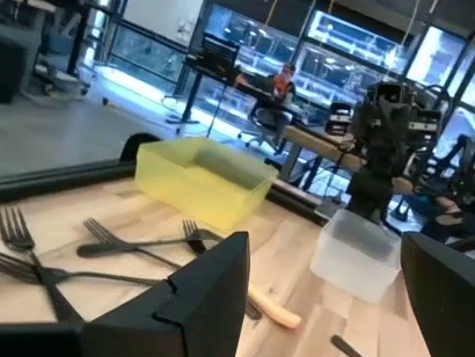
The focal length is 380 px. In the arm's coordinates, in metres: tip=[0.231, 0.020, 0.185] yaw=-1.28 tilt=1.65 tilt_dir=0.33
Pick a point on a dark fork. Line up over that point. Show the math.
Dark fork: pixel (13, 225)
Where the gripper would land: below the image
Offset right in the image ≈ -0.234 m
Offset up in the image ≈ 0.253 m
Image right, in the arm's axes = (cos(yaw), sin(yaw)) = (cos(-1.28), sin(-1.28)) = (0.287, -0.958)
Image up, in the arm's axes = (-sin(yaw), cos(yaw)) = (0.958, 0.287)
Move = offset right × image right + offset up × image up = -0.234 × (0.287, -0.958) + 0.253 × (0.958, 0.287) = (0.175, 0.297) m
Target = tip + move = (0.231, 0.020) + (0.175, 0.297) = (0.406, 0.317) m
Distance to move = √(0.175² + 0.297²) = 0.345 m
Lined up already (within 0.02 m)? 0.345 ≥ 0.02, so no
